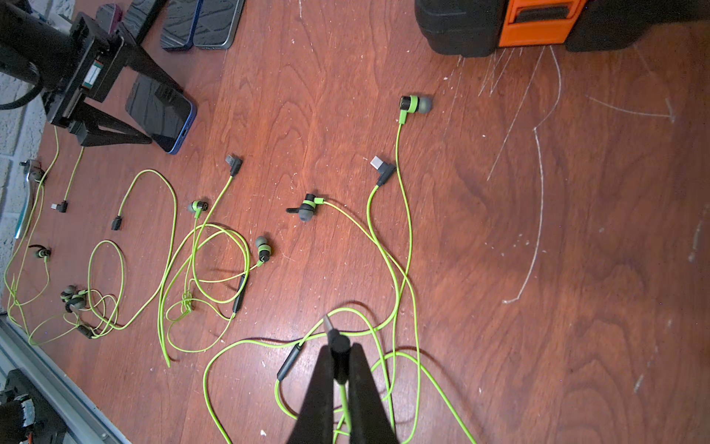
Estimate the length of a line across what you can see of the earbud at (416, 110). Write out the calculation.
Physical size ≈ 2.3 cm
Opposite edges: (400, 110), (430, 110)
Size in pixels = 430 − 400 = 30 px
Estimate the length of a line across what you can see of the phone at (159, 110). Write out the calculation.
Physical size ≈ 6.7 cm
Opposite edges: (148, 134), (171, 87)
Size in pixels = √((171 − 148)² + (134 − 87)²) = 52 px
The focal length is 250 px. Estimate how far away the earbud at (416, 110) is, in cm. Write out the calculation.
Depth = focal length × physical size ÷ size in pixels = 250 × 2.3 ÷ 30 = 19.2 cm
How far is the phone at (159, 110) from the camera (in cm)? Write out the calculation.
Depth = focal length × physical size ÷ size in pixels = 250 × 6.7 ÷ 52 = 32.2 cm
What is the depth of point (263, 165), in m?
0.263
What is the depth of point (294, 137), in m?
0.251
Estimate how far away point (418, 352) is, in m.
0.178
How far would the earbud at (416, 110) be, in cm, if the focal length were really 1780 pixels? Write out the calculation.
Depth = focal length × physical size ÷ size in pixels = 1780 × 2.3 ÷ 30 = 136.5 cm
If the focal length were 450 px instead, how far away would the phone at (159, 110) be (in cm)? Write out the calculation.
Depth = focal length × physical size ÷ size in pixels = 450 × 6.7 ÷ 52 = 58.0 cm
